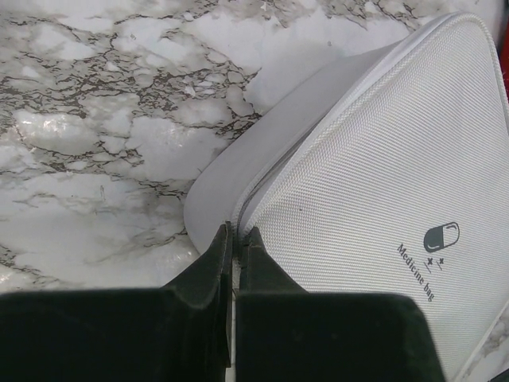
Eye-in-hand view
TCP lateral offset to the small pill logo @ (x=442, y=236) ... right: 13 cm
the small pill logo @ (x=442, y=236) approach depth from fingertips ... 3 cm
